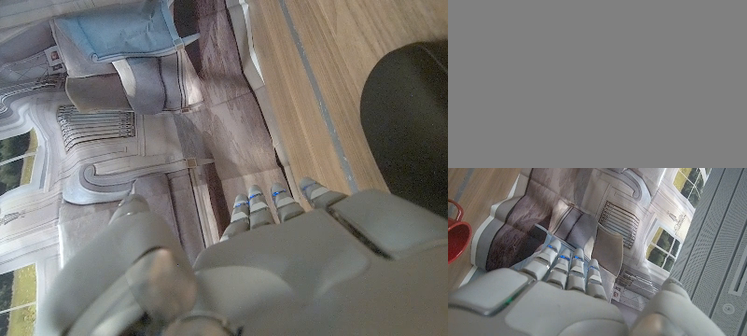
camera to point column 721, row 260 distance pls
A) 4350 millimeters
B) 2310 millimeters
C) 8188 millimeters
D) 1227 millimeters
D) 1227 millimeters
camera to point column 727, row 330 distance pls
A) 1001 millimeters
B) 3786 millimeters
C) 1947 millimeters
A) 1001 millimeters
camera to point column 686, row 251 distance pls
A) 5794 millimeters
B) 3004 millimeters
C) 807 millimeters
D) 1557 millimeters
D) 1557 millimeters
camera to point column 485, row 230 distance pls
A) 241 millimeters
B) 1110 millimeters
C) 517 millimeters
C) 517 millimeters
